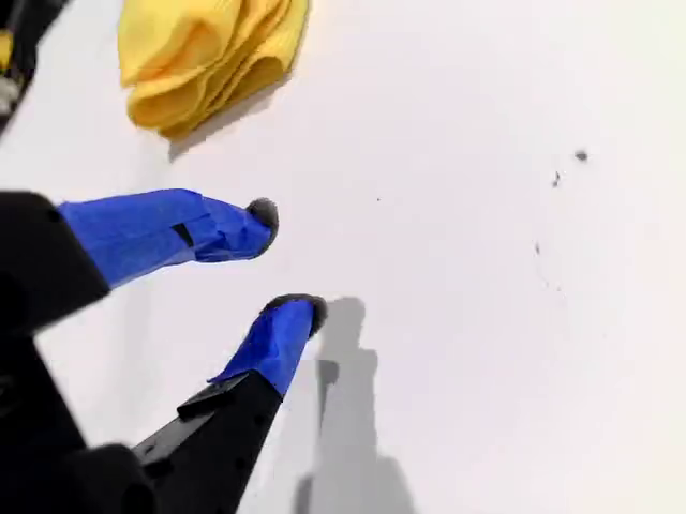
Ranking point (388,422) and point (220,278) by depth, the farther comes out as point (220,278).
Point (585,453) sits 11.3 centimeters from the camera.
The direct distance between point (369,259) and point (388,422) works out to 5.6 centimeters.
